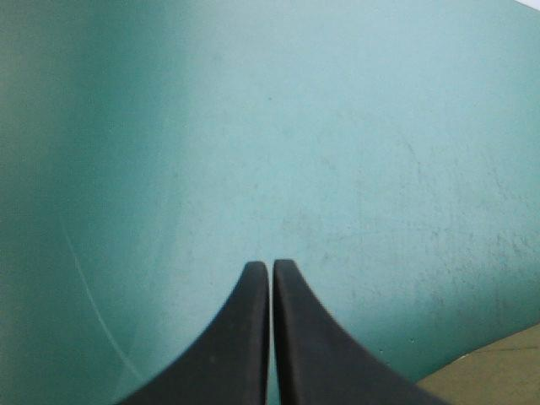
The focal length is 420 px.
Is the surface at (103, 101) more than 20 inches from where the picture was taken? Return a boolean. false
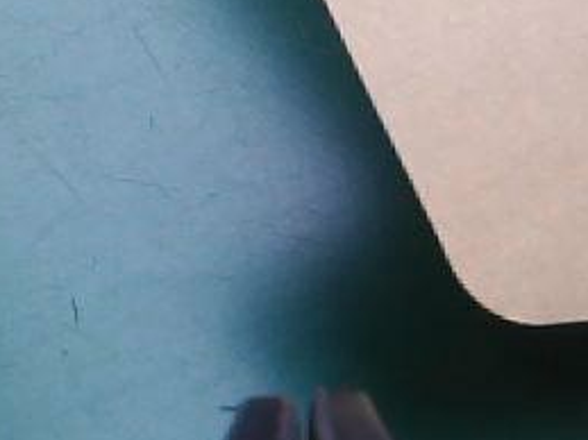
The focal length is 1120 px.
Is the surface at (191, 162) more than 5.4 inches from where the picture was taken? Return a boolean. true
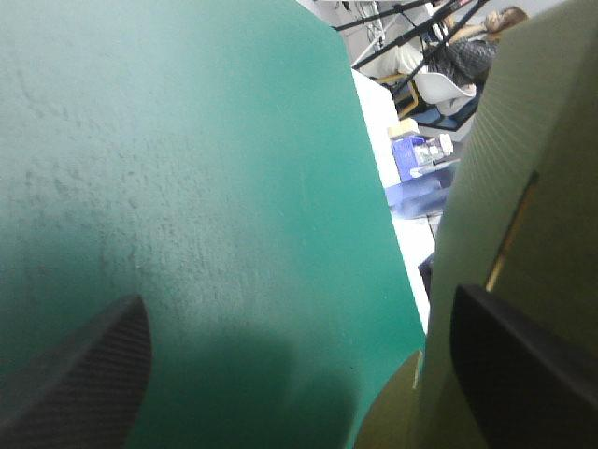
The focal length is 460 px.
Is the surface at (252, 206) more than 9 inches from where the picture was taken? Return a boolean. true
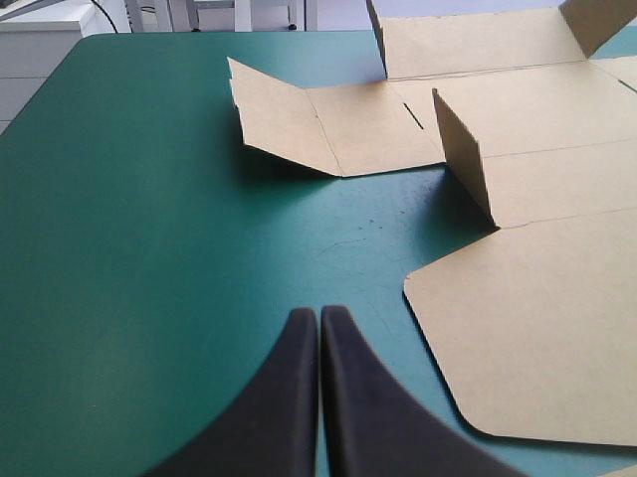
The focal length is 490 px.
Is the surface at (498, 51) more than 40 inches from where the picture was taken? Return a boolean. false
